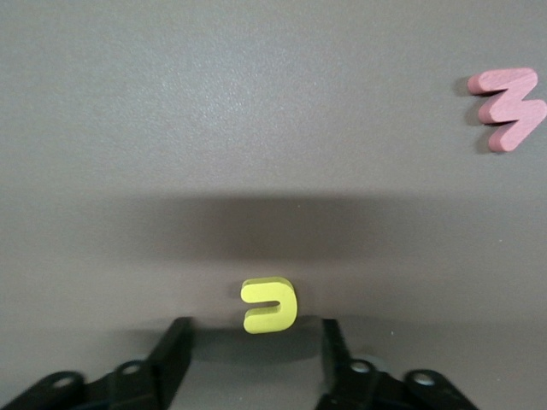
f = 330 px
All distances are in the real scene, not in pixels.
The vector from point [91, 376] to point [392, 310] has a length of 14 cm.
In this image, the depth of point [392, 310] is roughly 16 cm.
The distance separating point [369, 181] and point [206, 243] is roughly 8 cm.
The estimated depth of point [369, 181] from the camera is 15 cm.
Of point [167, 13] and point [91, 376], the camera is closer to point [167, 13].
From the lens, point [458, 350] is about 16 cm away.
